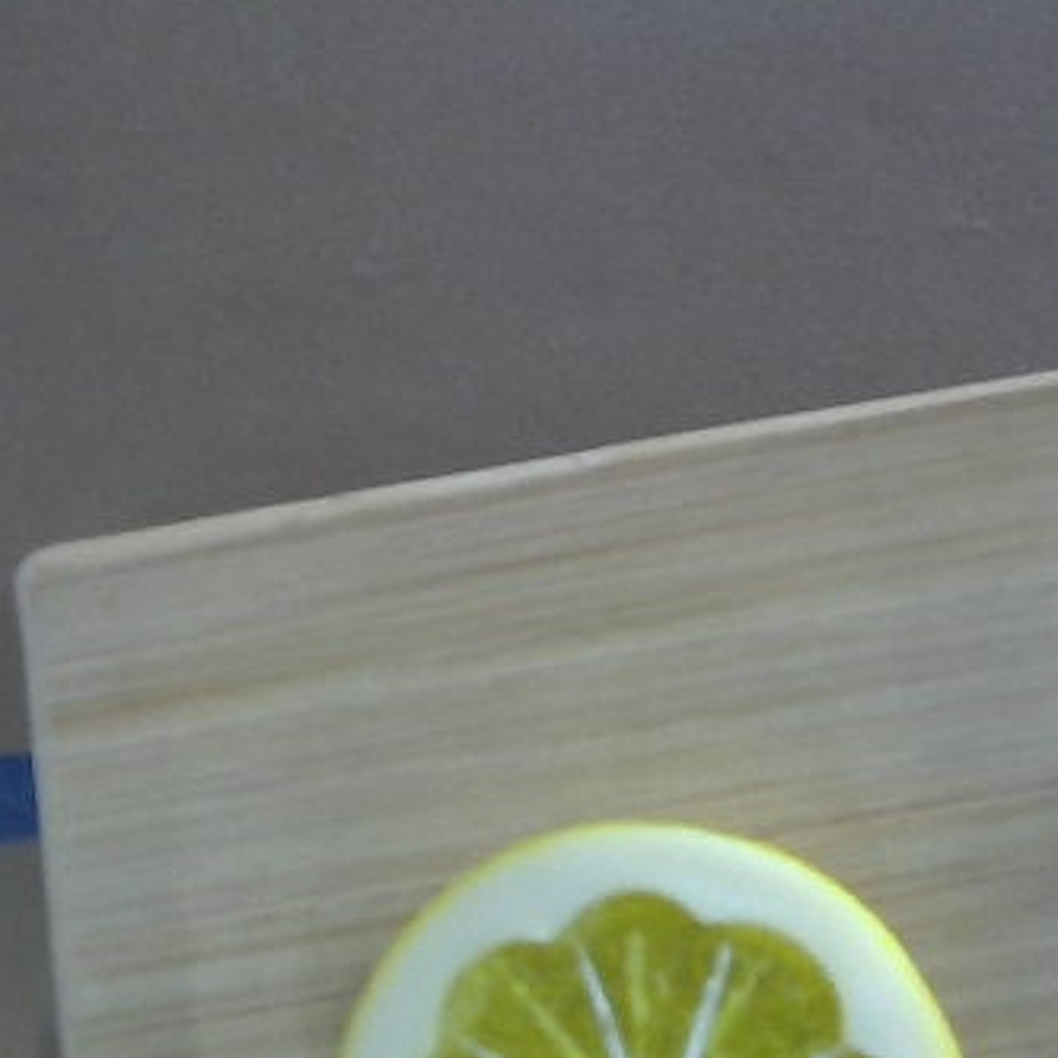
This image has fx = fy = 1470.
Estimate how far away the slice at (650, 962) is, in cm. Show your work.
True size ≈ 5.0 cm
Edges: (384, 962), (909, 962)
Size in the image = 909 - 384 = 525 px
Depth = focal length × true size / size in the image = 1470 × 5.0 / 525 = 14.0 cm
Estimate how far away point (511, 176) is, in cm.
18.7
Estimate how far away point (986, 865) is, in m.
0.155
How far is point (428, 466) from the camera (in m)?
0.181
